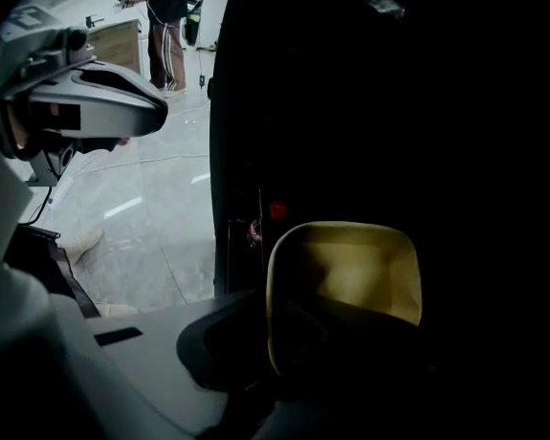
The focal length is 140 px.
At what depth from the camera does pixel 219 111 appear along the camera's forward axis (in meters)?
0.117

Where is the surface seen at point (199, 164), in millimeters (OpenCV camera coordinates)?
(-418, -312, 719)

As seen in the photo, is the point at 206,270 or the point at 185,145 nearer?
the point at 206,270

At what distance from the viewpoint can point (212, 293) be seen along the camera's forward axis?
1.638 ft

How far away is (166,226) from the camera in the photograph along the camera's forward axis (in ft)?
1.767

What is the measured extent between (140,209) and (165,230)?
0.586ft

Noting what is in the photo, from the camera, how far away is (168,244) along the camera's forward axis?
0.514 meters

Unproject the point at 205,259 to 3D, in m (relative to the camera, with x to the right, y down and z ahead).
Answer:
(-0.283, 0.161, 0.541)

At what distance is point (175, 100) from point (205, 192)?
1128mm

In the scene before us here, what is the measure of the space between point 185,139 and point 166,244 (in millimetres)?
680

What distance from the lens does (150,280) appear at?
434mm

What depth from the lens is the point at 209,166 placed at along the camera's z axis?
732 mm

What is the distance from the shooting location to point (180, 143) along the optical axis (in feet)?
2.417

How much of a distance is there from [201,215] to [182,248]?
0.166 m

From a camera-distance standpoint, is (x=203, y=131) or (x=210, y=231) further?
(x=203, y=131)

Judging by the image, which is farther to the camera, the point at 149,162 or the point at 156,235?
the point at 149,162

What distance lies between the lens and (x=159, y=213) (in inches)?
21.45
